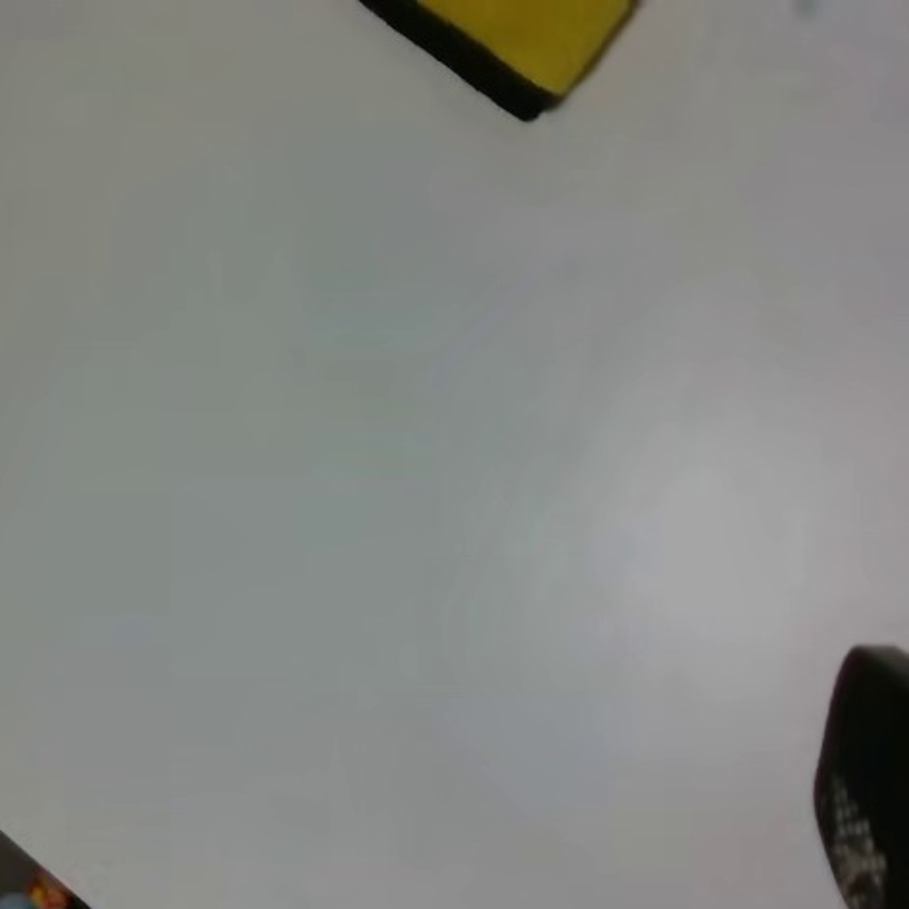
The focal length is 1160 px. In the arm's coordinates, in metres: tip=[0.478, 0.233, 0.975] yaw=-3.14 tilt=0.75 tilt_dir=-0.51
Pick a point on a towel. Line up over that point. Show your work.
Towel: at (515, 39)
Going straight down, the gripper lands at: (861, 541)
Error right in the image ≈ -0.093 m
Error up in the image ≈ 0.138 m
Image right, in the arm's axes = (cos(yaw), sin(yaw)) = (cos(-3.14), sin(-3.14)) = (-1.000, -0.002)
Image up, in the arm's axes = (-sin(yaw), cos(yaw)) = (0.002, -1.000)
Move = error right · image right + error up · image up = -0.093 · (-1.000, -0.002) + 0.138 · (0.002, -1.000) = (0.093, -0.138) m
New position = tip + move = (0.478, 0.233) + (0.093, -0.138) = (0.571, 0.095) m
Length of the move = √(0.093² + (-0.138)²) = 0.166 m
Lined up to begin with (within 0.02 m)? 0.166 ≥ 0.02, so no
